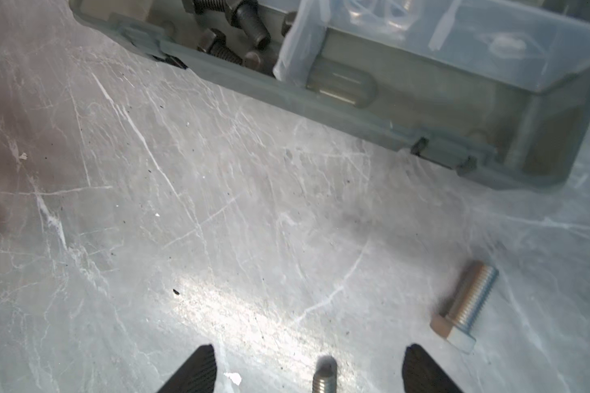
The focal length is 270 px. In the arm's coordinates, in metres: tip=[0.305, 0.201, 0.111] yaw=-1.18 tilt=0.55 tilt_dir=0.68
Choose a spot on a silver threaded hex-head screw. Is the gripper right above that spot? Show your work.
Silver threaded hex-head screw: at (453, 324)
Spot straight below the gripper: (329, 289)
Error right in the picture ~ 0.073 m
Error up in the picture ~ -0.012 m
Picture right, in the arm's axes = (cos(yaw), sin(yaw)) = (cos(-1.18), sin(-1.18)) = (0.381, -0.925)
Picture up, in the arm's axes = (-sin(yaw), cos(yaw)) = (0.925, 0.381)
Move = error right * picture right + error up * picture up = 0.073 * (0.381, -0.925) + (-0.012) * (0.925, 0.381) = (0.017, -0.072) m
Goal = tip + move = (0.305, 0.201) + (0.017, -0.072) = (0.322, 0.129) m
Distance to move = sqrt(0.017**2 + (-0.072)**2) = 0.074 m
Lined up (within 0.02 m)? 0.074 >= 0.02, so no
